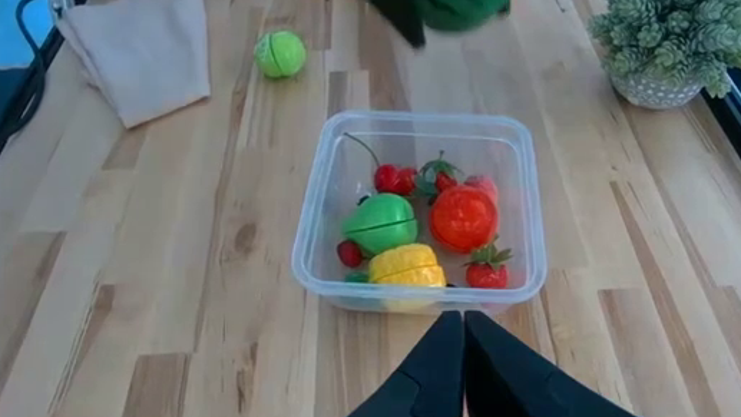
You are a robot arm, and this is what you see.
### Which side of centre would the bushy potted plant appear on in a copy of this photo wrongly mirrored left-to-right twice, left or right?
right

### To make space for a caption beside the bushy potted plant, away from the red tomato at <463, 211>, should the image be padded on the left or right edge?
right

